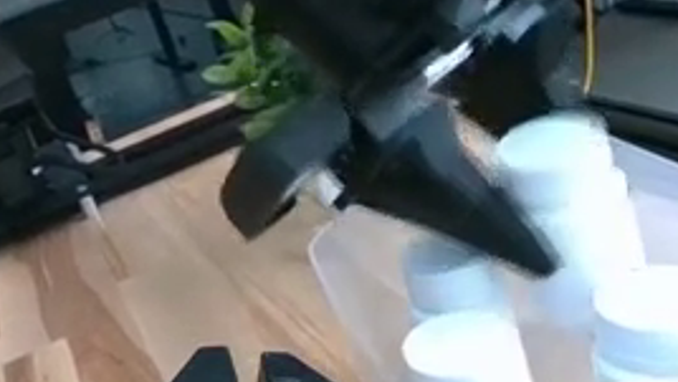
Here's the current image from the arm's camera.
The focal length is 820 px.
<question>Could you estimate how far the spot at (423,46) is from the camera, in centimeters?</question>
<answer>Maybe 30.1 cm.</answer>
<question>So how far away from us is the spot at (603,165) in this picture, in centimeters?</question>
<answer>I'd say 30.3 cm.</answer>
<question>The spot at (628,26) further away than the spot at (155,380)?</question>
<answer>yes</answer>
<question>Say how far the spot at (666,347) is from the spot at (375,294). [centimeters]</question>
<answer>They're about 22.0 cm apart.</answer>
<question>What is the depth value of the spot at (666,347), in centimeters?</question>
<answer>It's about 25.7 cm away.</answer>
